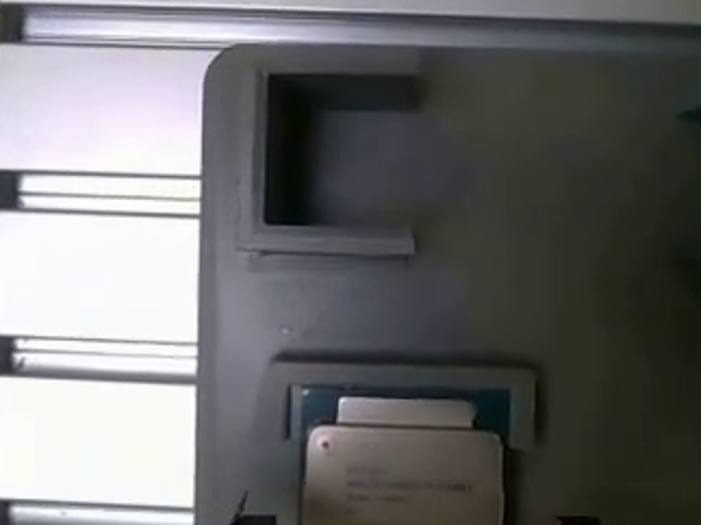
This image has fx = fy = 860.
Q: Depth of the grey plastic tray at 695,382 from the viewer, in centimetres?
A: Close to 19.4 centimetres.
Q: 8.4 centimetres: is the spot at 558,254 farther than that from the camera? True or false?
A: true
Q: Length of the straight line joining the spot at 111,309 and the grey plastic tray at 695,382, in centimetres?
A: The distance is about 13.7 centimetres.
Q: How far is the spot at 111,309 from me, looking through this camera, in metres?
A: Close to 0.204 metres.
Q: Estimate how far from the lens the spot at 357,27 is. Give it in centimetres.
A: About 20.2 centimetres.
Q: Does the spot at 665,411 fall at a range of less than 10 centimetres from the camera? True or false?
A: false
